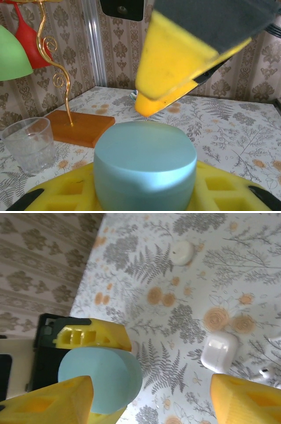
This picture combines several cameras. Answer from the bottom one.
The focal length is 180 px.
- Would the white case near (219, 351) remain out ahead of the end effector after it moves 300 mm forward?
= No
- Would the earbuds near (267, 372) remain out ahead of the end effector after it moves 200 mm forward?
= No
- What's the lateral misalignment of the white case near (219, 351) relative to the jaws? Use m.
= right 0.100
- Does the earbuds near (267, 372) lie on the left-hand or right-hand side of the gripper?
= right
